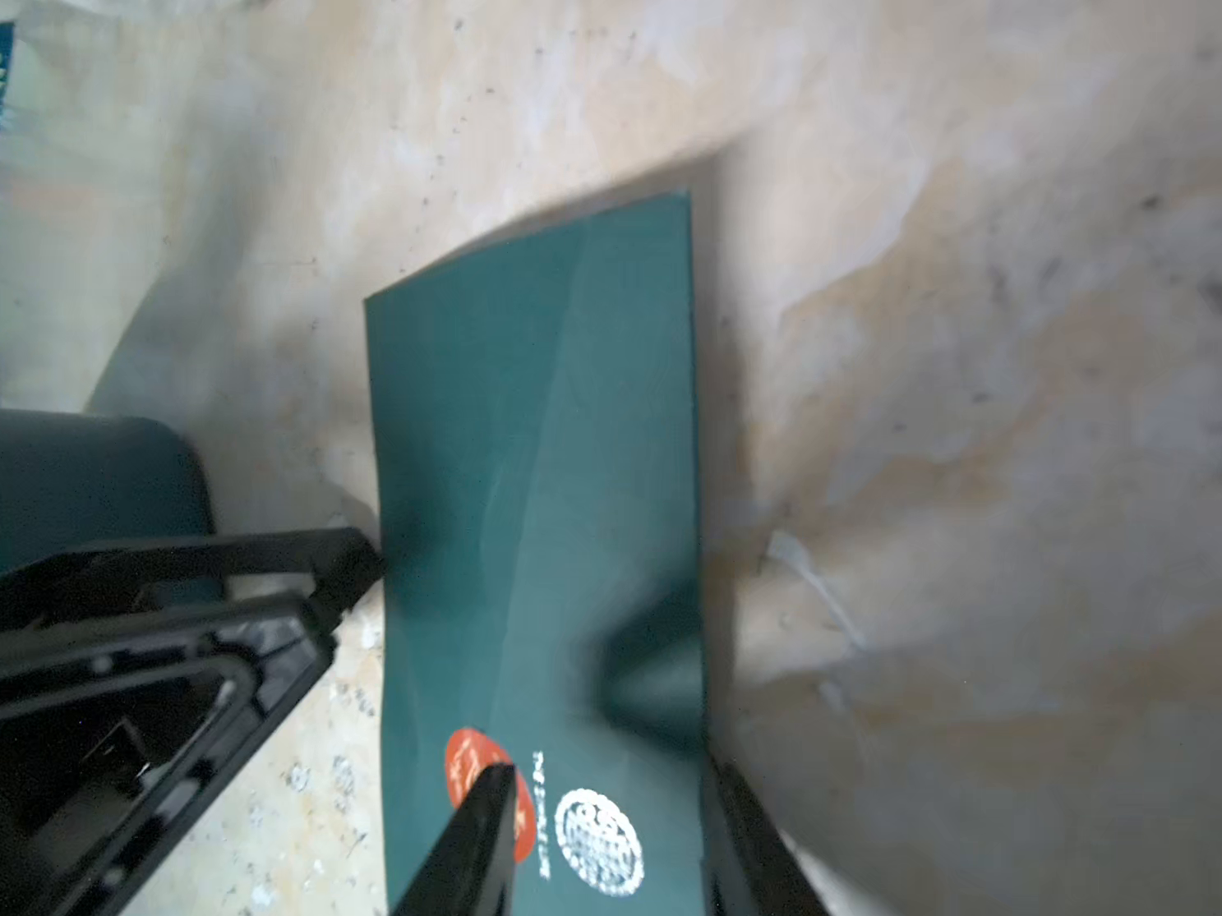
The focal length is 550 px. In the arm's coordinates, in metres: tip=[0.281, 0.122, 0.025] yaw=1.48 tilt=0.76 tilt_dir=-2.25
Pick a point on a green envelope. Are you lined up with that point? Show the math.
Green envelope: pixel (529, 347)
Spot straight below the gripper: (629, 764)
Error right in the picture ≈ -0.023 m
Error up in the picture ≈ 0.074 m
Picture right, in the arm's axes = (cos(yaw), sin(yaw)) = (cos(1.48), sin(1.48)) = (0.091, 0.996)
Picture up, in the arm's axes = (-sin(yaw), cos(yaw)) = (-0.996, 0.091)
Move = error right × picture right + error up × picture up = -0.023 × (0.091, 0.996) + 0.074 × (-0.996, 0.091) = (-0.076, -0.016) m
Goal = tip + move = (0.281, 0.122) + (-0.076, -0.016) = (0.205, 0.106) m
Distance to move = √((-0.076)² + (-0.016)²) = 0.078 m
Lined up (within 0.02 m)? 0.078 ≥ 0.02, so no
